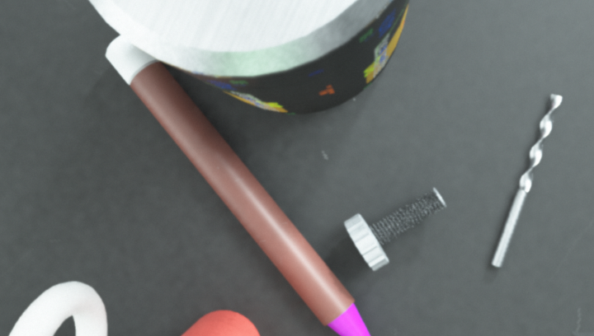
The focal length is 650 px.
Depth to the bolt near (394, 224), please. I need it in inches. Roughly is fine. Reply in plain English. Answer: The bolt near (394, 224) is at a depth of 9in.
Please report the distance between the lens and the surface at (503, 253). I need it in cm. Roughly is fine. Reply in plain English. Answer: In camera coordinates, the surface at (503, 253) has a depth of 22cm.
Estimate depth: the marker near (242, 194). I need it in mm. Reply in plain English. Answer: The estimated depth of the marker near (242, 194) from the camera is 221mm.
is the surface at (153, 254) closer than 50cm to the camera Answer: yes
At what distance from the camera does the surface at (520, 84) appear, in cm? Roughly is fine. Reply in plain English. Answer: The depth of the surface at (520, 84) is 22cm.
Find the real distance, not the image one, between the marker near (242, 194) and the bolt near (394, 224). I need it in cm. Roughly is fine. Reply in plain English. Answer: The straight-line distance between the marker near (242, 194) and the bolt near (394, 224) is 5cm.
